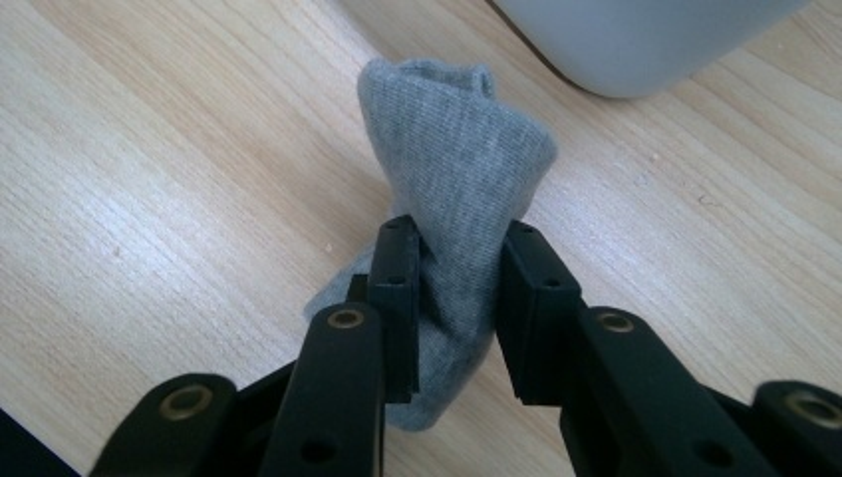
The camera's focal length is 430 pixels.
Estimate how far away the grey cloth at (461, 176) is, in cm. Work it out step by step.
True size ≈ 6.1 cm
Opposite edges: (451, 67), (478, 362)
Size in the image = sqrt((478 - 451)^2 + (362 - 67)^2) = 296 px
Distance = focal length * true size / size in the image = 430 * 6.1 / 296 = 8.9 cm
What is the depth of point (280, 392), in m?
0.07
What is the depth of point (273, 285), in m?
0.13
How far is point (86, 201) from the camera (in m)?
0.13
